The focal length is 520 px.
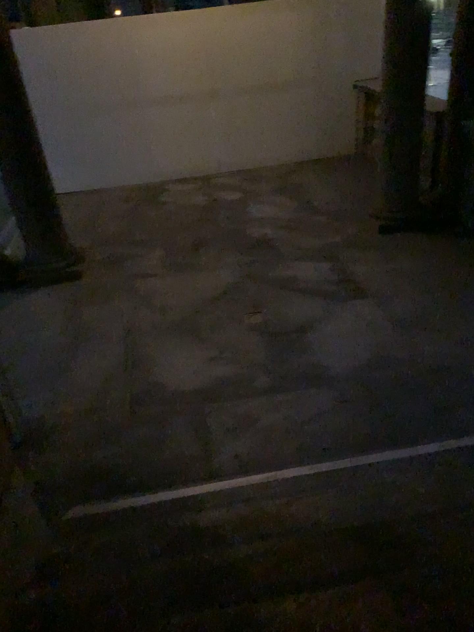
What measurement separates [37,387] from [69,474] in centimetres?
91

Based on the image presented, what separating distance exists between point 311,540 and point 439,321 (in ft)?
7.98

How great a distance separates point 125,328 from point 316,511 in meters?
2.48

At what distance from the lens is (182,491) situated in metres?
2.47

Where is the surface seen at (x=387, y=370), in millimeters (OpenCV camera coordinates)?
(1003, 405, 3459)

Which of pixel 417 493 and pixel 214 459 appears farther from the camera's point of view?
pixel 214 459

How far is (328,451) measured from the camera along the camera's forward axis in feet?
9.32

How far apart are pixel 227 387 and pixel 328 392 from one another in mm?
662

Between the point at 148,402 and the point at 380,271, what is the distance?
241 centimetres

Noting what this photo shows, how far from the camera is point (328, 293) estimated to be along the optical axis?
4.40 m

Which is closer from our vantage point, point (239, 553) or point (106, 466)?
point (239, 553)

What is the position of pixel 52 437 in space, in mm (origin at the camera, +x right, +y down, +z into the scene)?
(-1120, 778, 3184)

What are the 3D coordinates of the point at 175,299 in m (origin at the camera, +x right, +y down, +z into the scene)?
(-0.53, -0.09, 4.58)

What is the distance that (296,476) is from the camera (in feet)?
8.34

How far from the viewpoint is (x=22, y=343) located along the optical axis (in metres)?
4.13

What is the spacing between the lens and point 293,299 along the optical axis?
4.38 meters

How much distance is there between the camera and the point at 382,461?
8.35 ft

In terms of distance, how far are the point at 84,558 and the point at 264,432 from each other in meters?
1.31

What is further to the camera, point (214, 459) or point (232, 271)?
point (232, 271)

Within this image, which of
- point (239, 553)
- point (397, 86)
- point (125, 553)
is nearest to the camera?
point (239, 553)

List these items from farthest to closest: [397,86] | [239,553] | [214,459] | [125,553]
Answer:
[397,86] → [214,459] → [125,553] → [239,553]

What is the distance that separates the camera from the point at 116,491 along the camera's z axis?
2.71m

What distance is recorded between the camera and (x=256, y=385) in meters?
3.46
